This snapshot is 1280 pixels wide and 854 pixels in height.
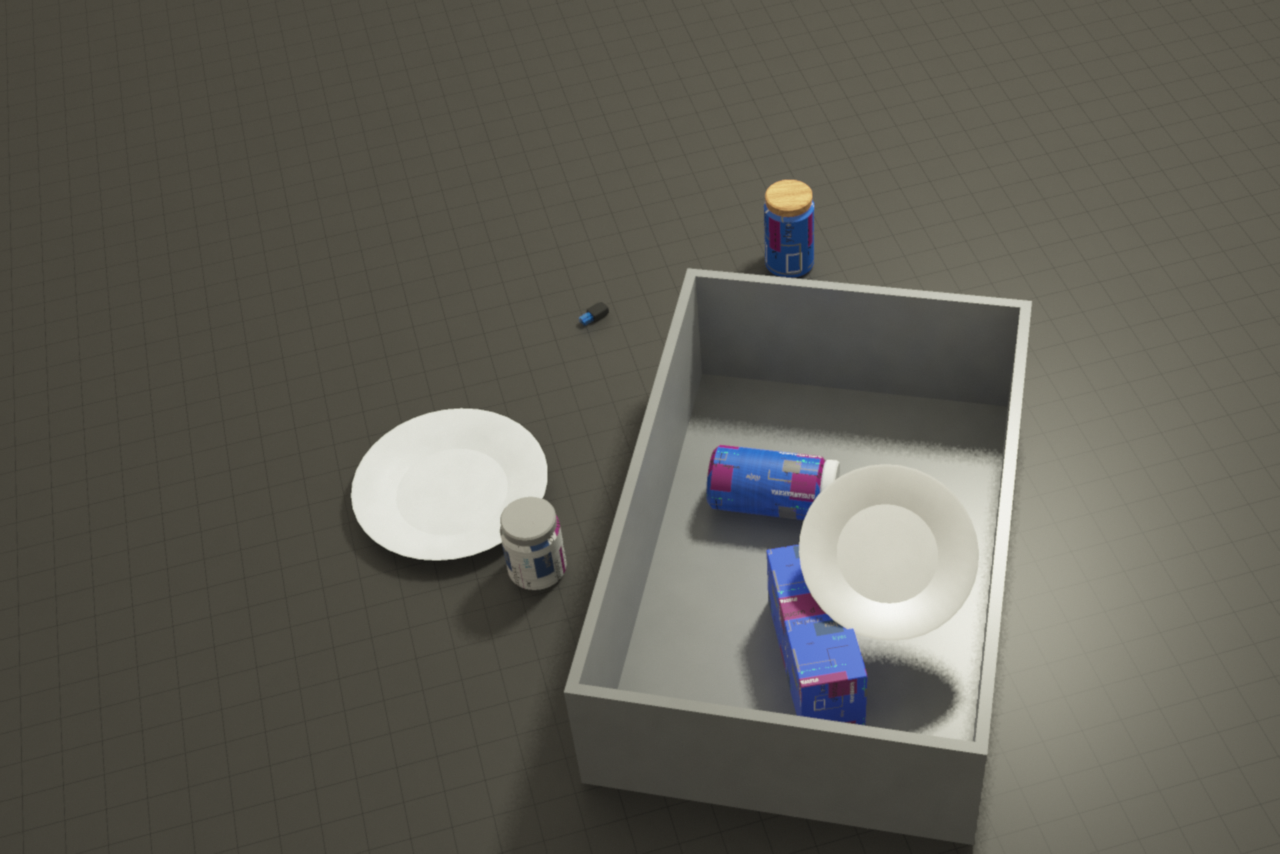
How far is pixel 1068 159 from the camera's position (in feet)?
7.722

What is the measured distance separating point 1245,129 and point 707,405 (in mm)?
897

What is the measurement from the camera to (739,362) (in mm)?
2099

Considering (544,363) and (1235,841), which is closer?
(1235,841)

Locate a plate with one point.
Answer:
(446,482)

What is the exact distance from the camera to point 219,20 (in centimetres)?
273.8

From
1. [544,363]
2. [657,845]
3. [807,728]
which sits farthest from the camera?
[544,363]

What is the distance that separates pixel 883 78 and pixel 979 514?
0.831m

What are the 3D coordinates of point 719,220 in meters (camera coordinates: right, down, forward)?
(0.109, -0.282, 2.324)

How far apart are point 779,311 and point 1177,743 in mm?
662

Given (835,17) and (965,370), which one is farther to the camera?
(835,17)

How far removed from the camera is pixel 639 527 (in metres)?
1.844

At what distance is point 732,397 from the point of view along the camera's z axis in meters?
2.098

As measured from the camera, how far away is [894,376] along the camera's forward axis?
205.8 cm

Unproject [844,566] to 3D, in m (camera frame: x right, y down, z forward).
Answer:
(0.213, 0.146, 1.774)

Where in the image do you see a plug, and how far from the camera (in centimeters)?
[594, 313], 220.0 centimeters

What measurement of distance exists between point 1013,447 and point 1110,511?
0.717ft

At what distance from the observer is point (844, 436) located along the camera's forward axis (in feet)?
6.699

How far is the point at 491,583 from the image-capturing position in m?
1.938
